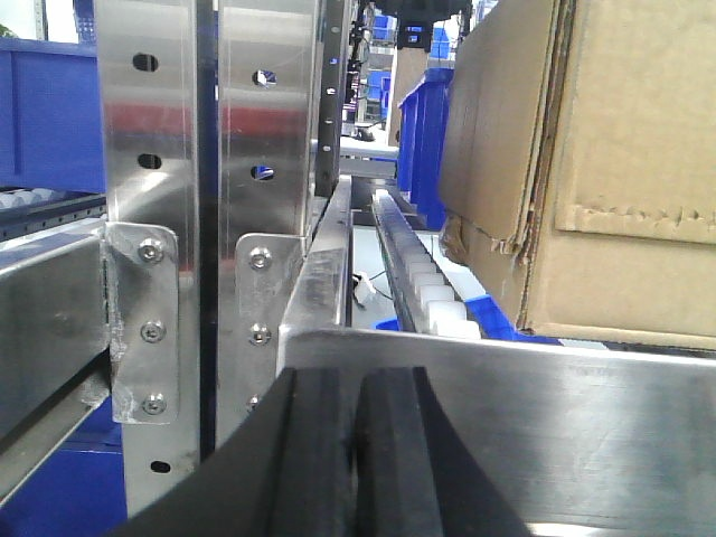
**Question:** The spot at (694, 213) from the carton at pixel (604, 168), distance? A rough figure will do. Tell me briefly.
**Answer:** It's about 46 mm.

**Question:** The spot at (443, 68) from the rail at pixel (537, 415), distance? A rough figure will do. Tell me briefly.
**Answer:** It's about 534 mm.

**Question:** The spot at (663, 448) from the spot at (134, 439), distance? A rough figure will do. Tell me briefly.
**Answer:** It's about 274 mm.

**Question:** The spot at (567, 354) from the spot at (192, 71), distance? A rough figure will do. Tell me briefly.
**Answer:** It's about 214 mm.

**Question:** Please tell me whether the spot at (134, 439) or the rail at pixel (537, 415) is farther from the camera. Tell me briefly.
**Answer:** It's the spot at (134, 439).

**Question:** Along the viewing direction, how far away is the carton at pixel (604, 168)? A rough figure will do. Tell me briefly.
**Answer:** It's 239 mm away.

